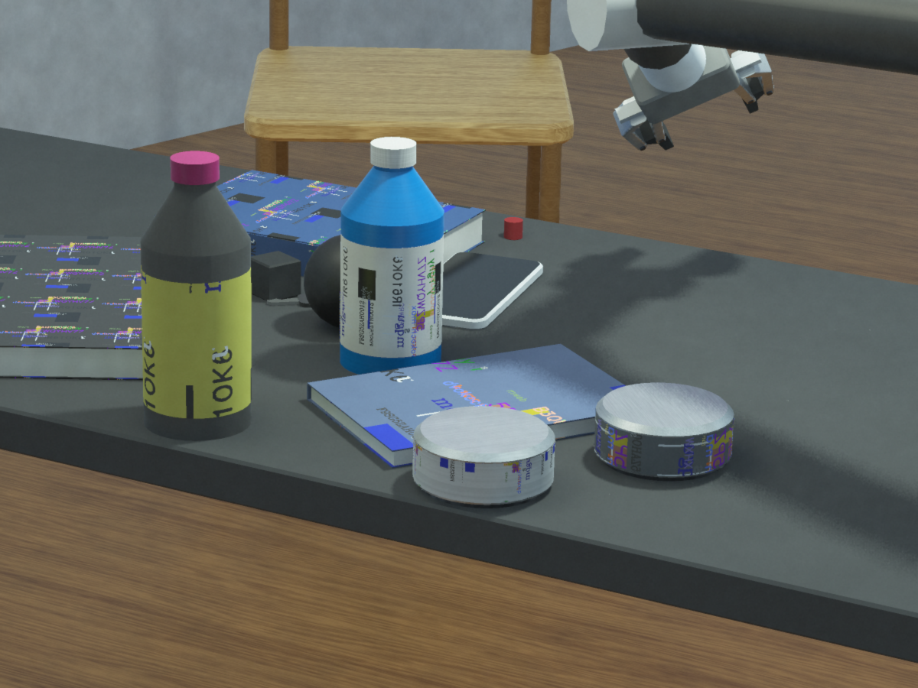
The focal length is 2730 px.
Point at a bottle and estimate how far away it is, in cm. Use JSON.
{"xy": [391, 266], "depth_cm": 178.4}
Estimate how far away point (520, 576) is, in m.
3.356
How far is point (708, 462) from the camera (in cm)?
165.6
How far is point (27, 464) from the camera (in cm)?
366.0
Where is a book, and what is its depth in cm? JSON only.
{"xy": [461, 383], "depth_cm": 177.2}
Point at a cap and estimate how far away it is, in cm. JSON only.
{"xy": [513, 228], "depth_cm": 209.9}
